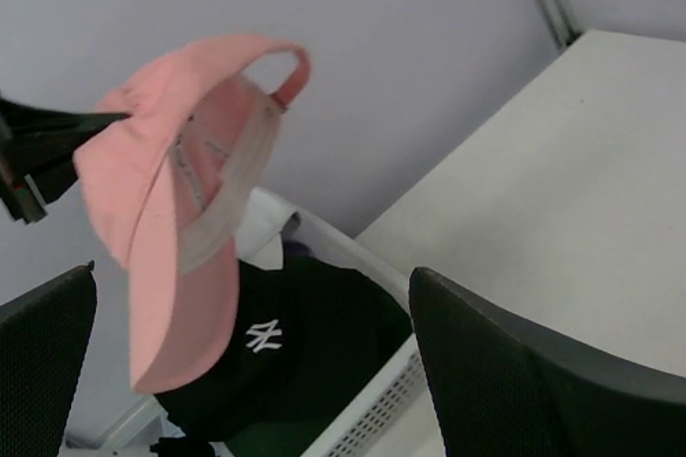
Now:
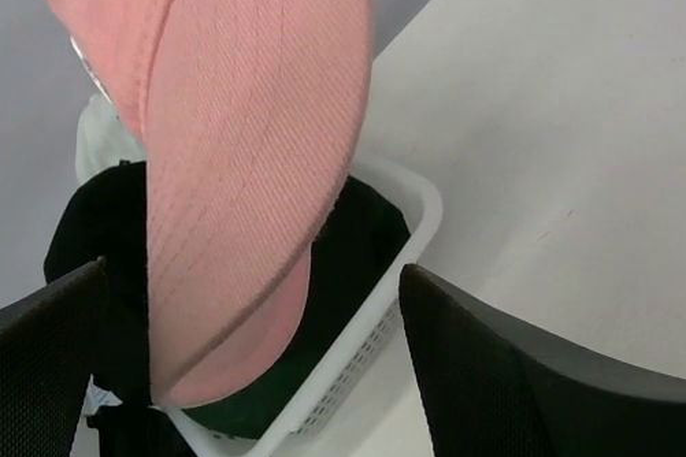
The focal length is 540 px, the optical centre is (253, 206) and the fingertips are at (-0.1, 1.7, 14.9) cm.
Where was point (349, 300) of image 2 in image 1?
[355, 383]
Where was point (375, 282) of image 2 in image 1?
[379, 369]
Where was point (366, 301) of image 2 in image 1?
[369, 384]
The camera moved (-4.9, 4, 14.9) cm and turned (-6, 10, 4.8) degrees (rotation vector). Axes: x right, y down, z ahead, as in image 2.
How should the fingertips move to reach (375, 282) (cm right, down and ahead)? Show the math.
Same point in image 1: (379, 369)
Lens distortion: small
Without the rotation = (379, 369) rotated by (6, -10, -4.8) degrees = (291, 299)
Shift in x = 291 - 375 = -84 px
Pixels from centre = 291 - 253 = 38 px
Depth = (focal length * move right - pixels from centre * move ahead) / shift = (540 * (-4.9) - 38 * 14.9) / (-84) = (-2646 - 566.2) / (-84) = -3212.2 / (-84) = 38.2 cm
Right of the camera = (x - centre x) * depth / focal length = (375 - 253) * 38.2 / 540 = 8.6 cm
Down from the camera = (y - centre y) * depth / focal length = (282 - 206) * 38.2 / 540 = 5.4 cm
Offset = (right, down, depth) - fingertips = (8.6, 5.4, 38.2) - (-0.1, 1.7, 14.9) = (8.7, 3.7, 23.3) cm
Between the fingers? no
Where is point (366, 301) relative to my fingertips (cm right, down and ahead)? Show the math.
Same point in image 1: (369, 384)
Lens distortion: small
Without the rotation = (369, 384) rotated by (6, -10, -4.8) degrees = (283, 314)
Shift in x = 283 - 366 = -83 px
Pixels from centre = 283 - 253 = 30 px
Depth = (focal length * move right - pixels from centre * move ahead) / shift = (540 * (-4.9) - 30 * 14.9) / (-83) = (-2646 - 447) / (-83) = -3093 / (-83) = 37.3 cm
Right of the camera = (x - centre x) * depth / focal length = (366 - 253) * 37.3 / 540 = 7.8 cm
Down from the camera = (y - centre y) * depth / focal length = (301 - 206) * 37.3 / 540 = 6.6 cm
Offset = (right, down, depth) - fingertips = (7.8, 6.6, 37.3) - (-0.1, 1.7, 14.9) = (7.9, 4.9, 22.4) cm
Between the fingers? no
